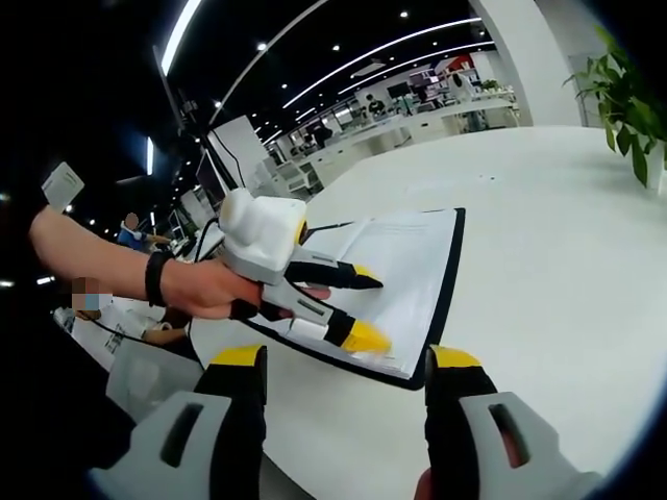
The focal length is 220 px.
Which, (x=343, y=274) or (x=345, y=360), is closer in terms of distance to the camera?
(x=345, y=360)

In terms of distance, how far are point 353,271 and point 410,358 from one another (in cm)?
12.9

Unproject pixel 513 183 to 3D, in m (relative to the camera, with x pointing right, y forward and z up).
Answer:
(0.351, 0.335, 0.146)

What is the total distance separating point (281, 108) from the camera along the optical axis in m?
4.643

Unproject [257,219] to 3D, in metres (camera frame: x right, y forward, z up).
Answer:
(-0.067, 0.166, 0.029)

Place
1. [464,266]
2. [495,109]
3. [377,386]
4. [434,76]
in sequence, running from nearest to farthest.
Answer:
[377,386] < [464,266] < [495,109] < [434,76]

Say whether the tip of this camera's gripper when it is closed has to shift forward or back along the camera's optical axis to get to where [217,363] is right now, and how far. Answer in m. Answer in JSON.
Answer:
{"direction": "back", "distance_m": 0.044}

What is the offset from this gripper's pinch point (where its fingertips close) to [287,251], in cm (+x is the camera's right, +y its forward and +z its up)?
(-5.0, 5.5, 6.5)

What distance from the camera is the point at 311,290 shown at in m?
0.277

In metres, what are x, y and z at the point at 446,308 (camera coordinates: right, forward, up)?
(0.116, 0.222, -0.060)

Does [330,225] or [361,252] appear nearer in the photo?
[361,252]

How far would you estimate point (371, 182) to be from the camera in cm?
73.0

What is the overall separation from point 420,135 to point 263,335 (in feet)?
7.849

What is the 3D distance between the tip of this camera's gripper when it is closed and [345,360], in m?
0.115

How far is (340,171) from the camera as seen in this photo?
109.11 inches

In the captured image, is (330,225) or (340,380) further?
(330,225)

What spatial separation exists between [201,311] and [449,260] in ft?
1.020

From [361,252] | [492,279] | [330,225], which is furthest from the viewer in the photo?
[330,225]

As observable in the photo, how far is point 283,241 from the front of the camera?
17.7cm

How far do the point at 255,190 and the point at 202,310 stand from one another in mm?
4447

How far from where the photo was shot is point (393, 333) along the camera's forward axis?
0.219m

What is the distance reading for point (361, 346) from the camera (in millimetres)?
194

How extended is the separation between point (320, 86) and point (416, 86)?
2457 mm

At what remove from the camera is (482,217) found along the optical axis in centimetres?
31.2

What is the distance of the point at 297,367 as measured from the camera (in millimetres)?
253

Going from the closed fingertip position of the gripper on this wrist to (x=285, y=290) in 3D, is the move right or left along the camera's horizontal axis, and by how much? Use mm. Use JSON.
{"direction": "left", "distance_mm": 56}

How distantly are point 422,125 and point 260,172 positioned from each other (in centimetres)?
303.1
